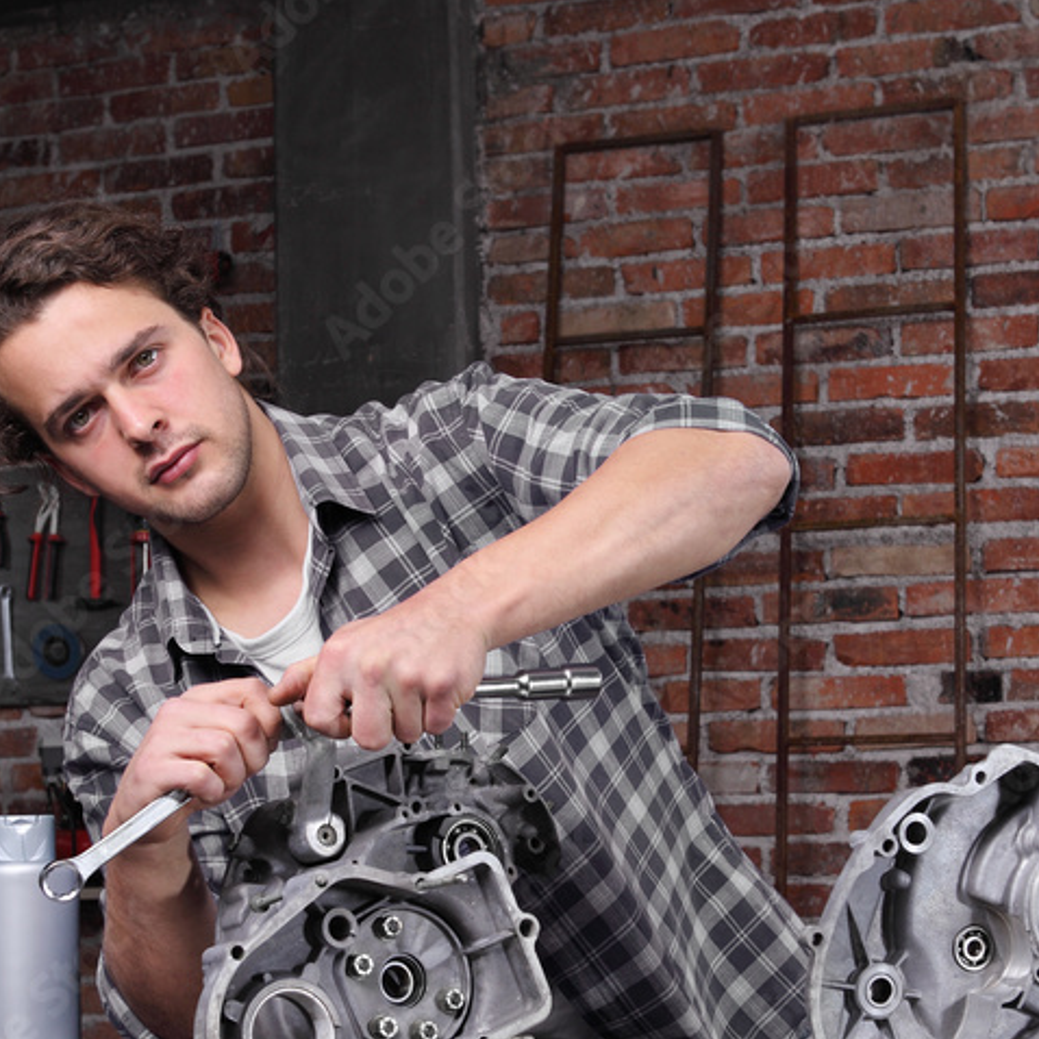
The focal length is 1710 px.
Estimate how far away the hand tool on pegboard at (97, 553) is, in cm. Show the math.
Endpoints: (90, 498), (100, 609)
True size ≈ 27.7 cm
Size in the image = √((100 - 90)² + (609 - 498)²) = 111 px
Distance from the camera = focal length × true size / size in the image = 1710 × 27.7 / 111 = 426.7 cm
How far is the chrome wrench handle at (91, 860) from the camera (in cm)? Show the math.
Endpoints: (41, 889), (189, 799)
True size ≈ 15.4 cm
Size in the image = √((189 - 41)² + (889 - 799)²) = 173 px
Distance from the camera = focal length × true size / size in the image = 1710 × 15.4 / 173 = 152.2 cm
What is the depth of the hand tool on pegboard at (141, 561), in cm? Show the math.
Endpoints: (138, 521), (137, 587)
True size ≈ 16.4 cm
Size in the image = √((138 - 137)² + (587 - 521)²) = 66 px
Distance from the camera = focal length × true size / size in the image = 1710 × 16.4 / 66 = 424.9 cm
